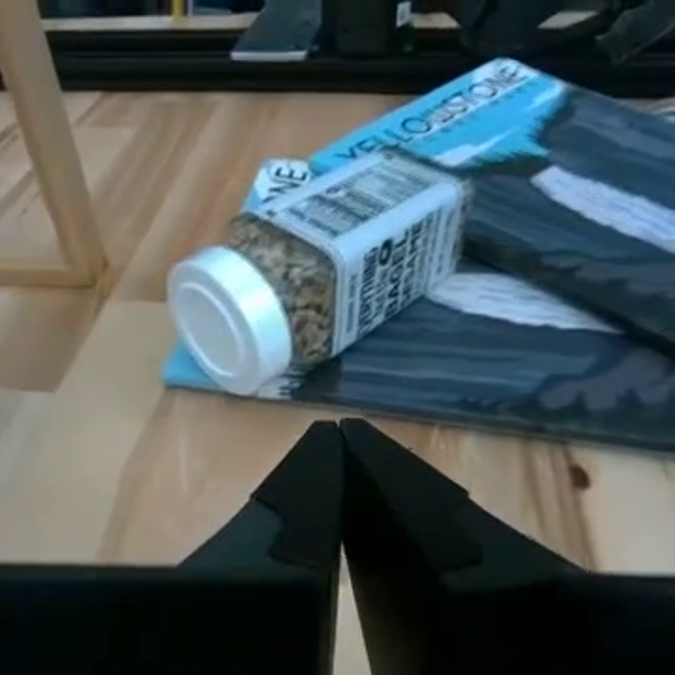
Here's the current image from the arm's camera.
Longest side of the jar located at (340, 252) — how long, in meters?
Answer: I'd put the jar located at (340, 252) at 0.109 meters.
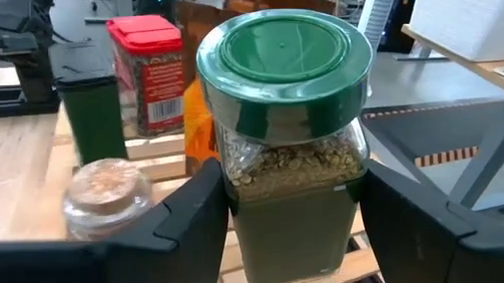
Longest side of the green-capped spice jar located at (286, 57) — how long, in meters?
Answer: I'd put the green-capped spice jar located at (286, 57) at 0.091 meters.
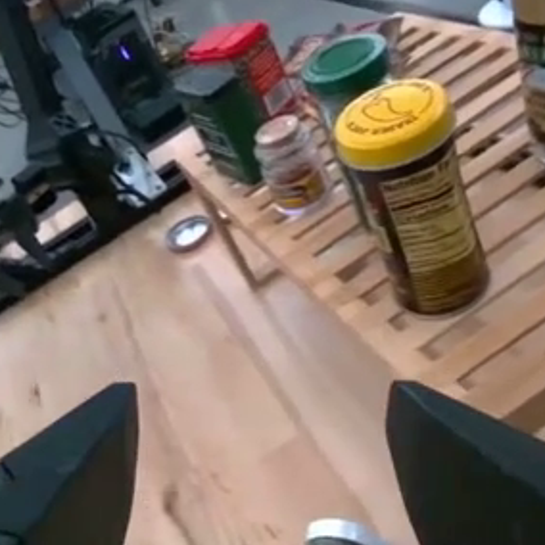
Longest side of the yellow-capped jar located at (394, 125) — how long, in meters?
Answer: I'd put the yellow-capped jar located at (394, 125) at 0.115 meters.
